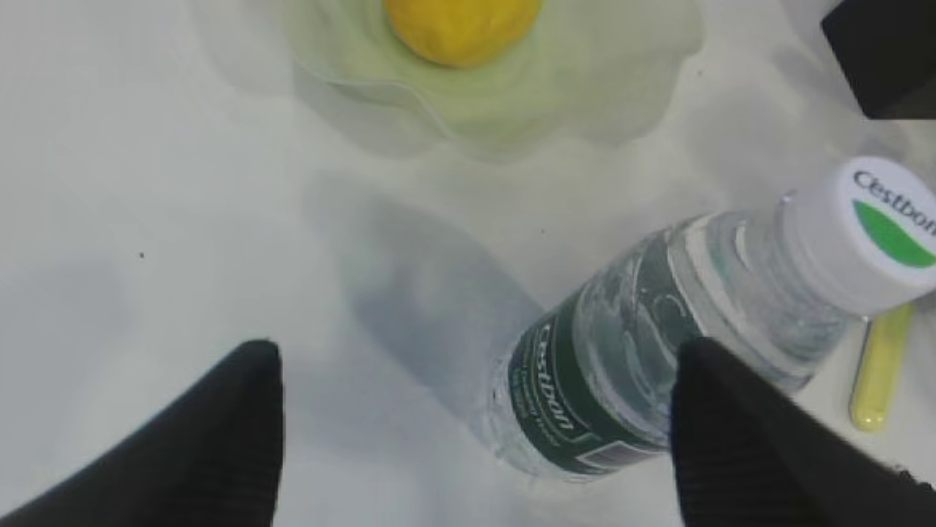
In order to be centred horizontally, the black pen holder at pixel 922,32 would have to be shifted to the left.
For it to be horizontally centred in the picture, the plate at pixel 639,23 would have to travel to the left.
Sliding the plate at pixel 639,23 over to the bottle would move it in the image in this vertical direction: down.
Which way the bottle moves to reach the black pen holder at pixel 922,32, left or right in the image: right.
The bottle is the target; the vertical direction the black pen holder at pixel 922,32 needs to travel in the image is down.
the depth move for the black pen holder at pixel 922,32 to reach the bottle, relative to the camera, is closer
